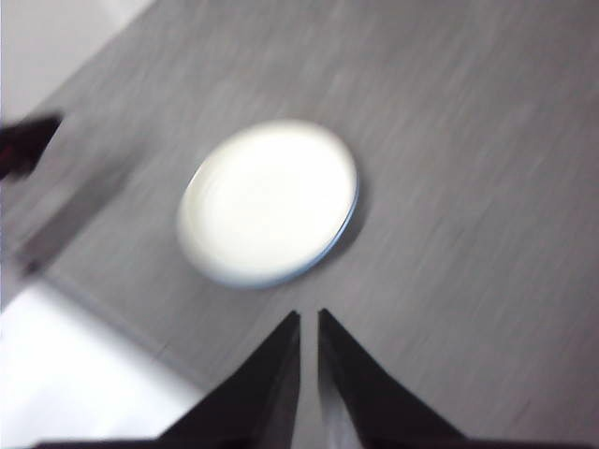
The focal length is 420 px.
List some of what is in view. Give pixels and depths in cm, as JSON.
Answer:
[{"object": "white plate", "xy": [267, 201], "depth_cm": 51.4}]

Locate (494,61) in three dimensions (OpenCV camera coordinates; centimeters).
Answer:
(25.4, -21.9, 57.4)

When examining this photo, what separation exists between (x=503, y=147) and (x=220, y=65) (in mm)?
465

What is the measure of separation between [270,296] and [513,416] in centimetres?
24.6

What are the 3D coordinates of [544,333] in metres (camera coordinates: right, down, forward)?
(0.208, 0.097, 0.373)

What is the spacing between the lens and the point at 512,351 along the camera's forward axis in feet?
1.22

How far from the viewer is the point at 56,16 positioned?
2.464 ft

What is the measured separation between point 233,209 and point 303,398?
9.39 inches

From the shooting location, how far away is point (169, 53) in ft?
2.50

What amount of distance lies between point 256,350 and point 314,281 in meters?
0.35

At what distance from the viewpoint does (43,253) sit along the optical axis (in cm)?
56.3

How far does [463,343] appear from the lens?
383 mm

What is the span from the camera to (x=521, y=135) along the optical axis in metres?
0.50

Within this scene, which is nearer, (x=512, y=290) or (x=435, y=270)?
(x=512, y=290)

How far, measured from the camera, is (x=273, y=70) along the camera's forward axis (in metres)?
0.67

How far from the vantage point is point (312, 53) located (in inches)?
26.44

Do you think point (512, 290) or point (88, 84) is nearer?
point (512, 290)
